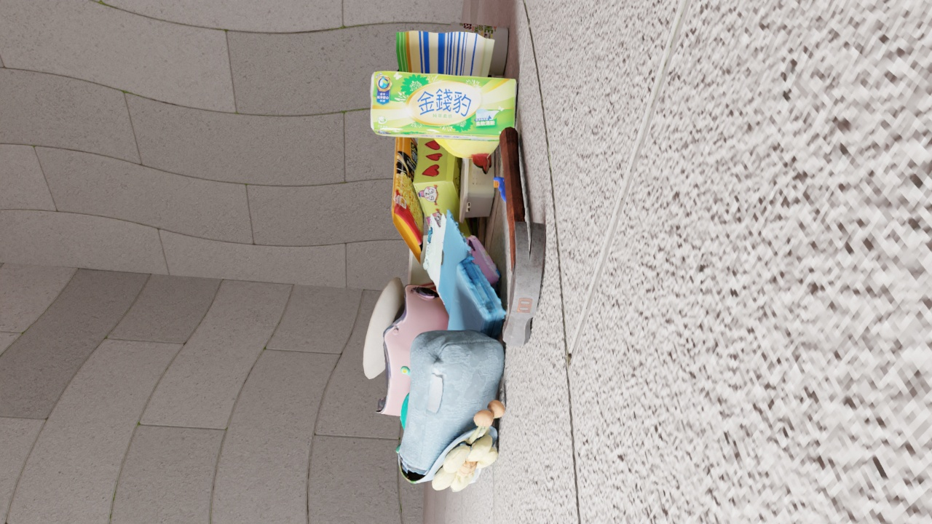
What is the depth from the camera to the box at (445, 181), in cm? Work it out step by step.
Opposite edges: (419, 139), (470, 234)
Physical size parallel to the image plane: about 19.8 cm
Apparent size = sqrt((470 - 419)^2 + (234 - 139)^2) = 108 px
Focal length: about 670 px
Distance = focal length * physical size / apparent size = 670 * 19.8 / 108 = 122.8 cm
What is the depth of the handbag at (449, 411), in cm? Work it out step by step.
Opposite edges: (449, 329), (430, 480)
Physical size parallel to the image plane: about 18.4 cm
Apparent size = sqrt((449 - 430)^2 + (480 - 329)^2) = 152 px
Distance = focal length * physical size / apparent size = 670 * 18.4 / 152 = 81.1 cm
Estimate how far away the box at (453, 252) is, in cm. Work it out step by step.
Opposite edges: (447, 212), (490, 285)
Physical size parallel to the image plane: about 13.0 cm
Apparent size = sqrt((490 - 447)^2 + (285 - 212)^2) = 85 px
Distance = focal length * physical size / apparent size = 670 * 13.0 / 85 = 102.5 cm
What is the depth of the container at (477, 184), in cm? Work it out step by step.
Opposite edges: (467, 158), (464, 221)
Physical size parallel to the image plane: about 10.6 cm
Apparent size = sqrt((467 - 464)^2 + (221 - 158)^2) = 63 px
Distance = focal length * physical size / apparent size = 670 * 10.6 / 63 = 112.7 cm
